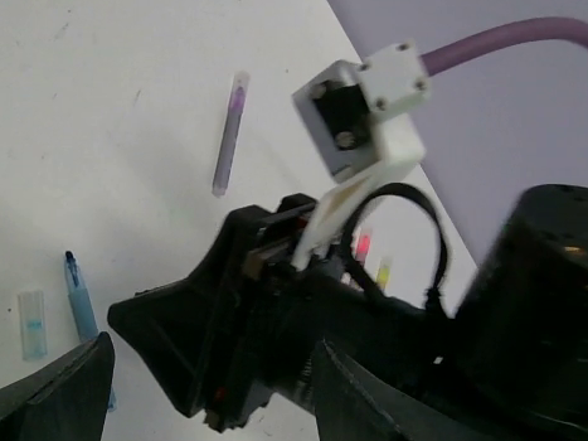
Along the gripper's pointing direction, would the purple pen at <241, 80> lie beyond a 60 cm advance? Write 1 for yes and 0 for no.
0

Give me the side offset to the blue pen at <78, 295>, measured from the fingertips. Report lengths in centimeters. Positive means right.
-9.3

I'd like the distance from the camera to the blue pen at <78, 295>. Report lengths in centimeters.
31.1

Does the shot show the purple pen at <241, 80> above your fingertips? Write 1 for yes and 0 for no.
1

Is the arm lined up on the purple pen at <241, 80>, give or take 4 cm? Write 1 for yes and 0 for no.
0

